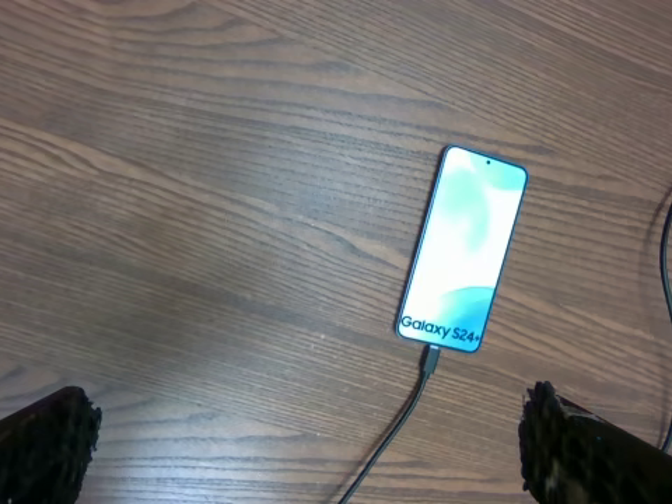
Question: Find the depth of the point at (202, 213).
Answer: 32.8cm.

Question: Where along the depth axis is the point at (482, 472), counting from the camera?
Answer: 40.1cm.

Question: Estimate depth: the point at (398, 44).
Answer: 35.1cm.

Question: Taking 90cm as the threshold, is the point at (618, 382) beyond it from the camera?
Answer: Nope.

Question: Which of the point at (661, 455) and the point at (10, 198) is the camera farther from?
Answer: The point at (10, 198).

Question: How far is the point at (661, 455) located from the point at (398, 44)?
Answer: 34.0cm.

